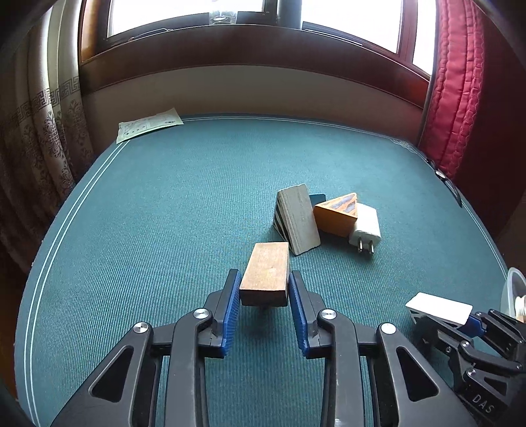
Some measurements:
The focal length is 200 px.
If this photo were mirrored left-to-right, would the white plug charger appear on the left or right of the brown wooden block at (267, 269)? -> Left
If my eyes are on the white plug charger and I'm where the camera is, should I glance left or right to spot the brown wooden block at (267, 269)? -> Left
